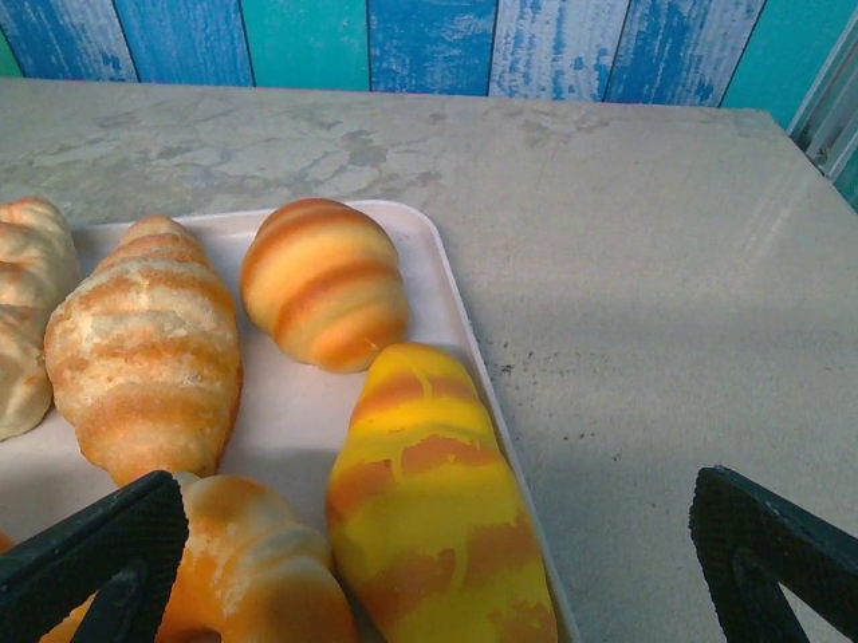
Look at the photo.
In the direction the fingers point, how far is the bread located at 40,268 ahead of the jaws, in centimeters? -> 12.5 centimeters
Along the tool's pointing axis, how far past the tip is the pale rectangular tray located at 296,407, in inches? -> 3.9 inches
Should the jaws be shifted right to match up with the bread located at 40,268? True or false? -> False
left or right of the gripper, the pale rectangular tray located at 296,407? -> Left
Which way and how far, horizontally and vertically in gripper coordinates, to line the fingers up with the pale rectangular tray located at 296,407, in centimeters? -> Left 5.5 centimeters and down 5.5 centimeters
